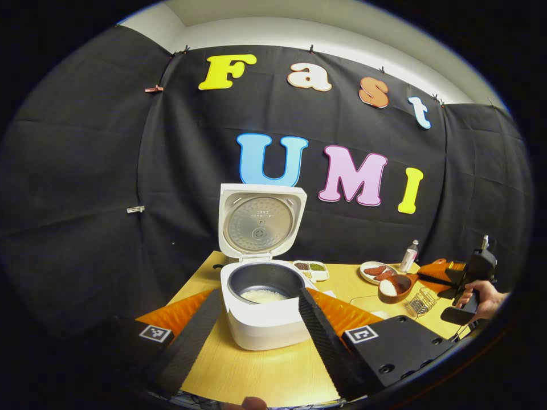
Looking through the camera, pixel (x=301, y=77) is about 0.71 m away.
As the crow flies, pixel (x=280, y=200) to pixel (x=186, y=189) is 0.54 m.
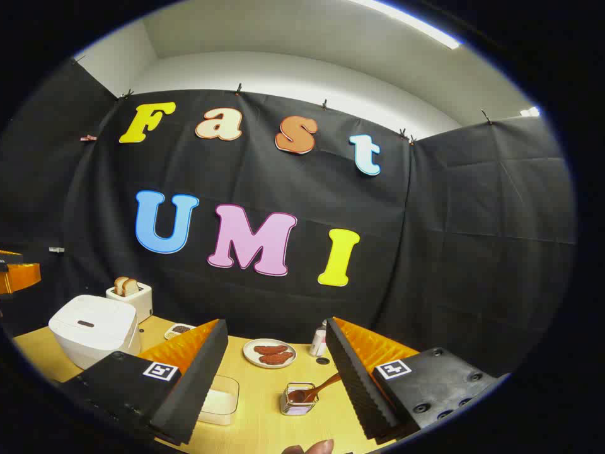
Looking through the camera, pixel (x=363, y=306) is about 0.94 m away.
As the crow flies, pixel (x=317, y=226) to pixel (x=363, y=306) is 0.53 m.
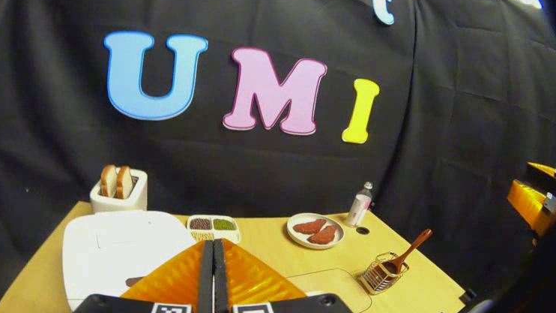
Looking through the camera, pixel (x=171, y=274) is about 0.10 m away.
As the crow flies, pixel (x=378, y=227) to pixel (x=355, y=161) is 0.32 m.
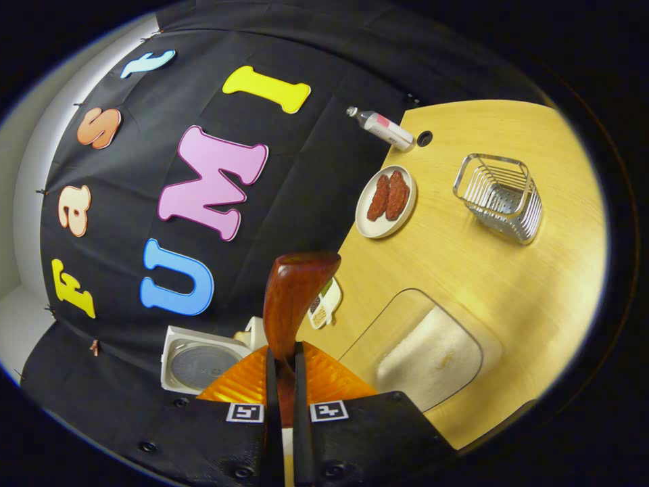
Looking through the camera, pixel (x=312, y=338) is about 0.60 m away.
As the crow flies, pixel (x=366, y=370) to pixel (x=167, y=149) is 0.88 m.
